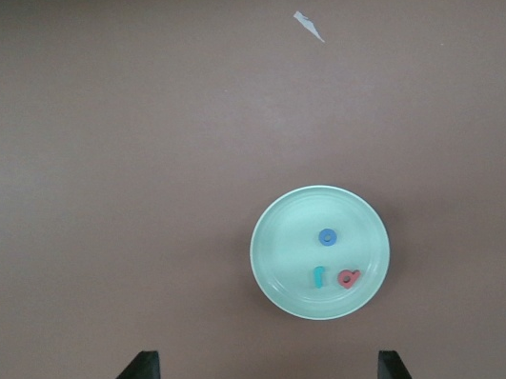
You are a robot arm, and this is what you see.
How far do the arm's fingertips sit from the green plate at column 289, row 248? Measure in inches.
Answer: About 15.0 in
